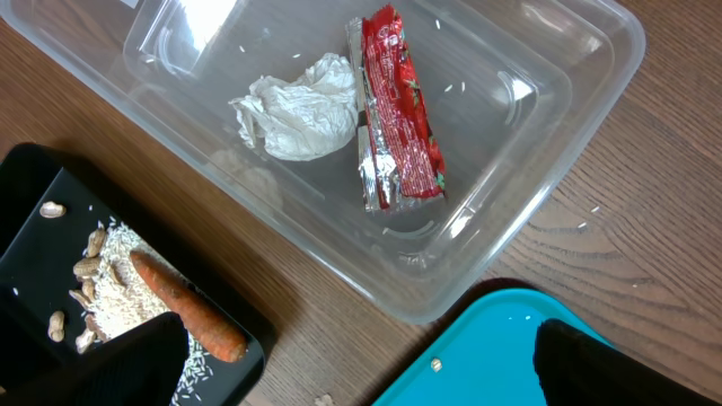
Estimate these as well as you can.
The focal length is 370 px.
Which one is deeper in the image, the flat black tray or the small red wrapper? Format: JSON -> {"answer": "flat black tray"}
Quick check: the crumpled white napkin wider than 0.1 metres? Format: JSON -> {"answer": false}
what's the real distance the crumpled white napkin near x=296, y=108 to the flat black tray near x=40, y=220
Measure in m. Format: JSON -> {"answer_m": 0.275}
How long is the crumpled white napkin in reality? Measure in m. Format: JSON -> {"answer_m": 0.087}
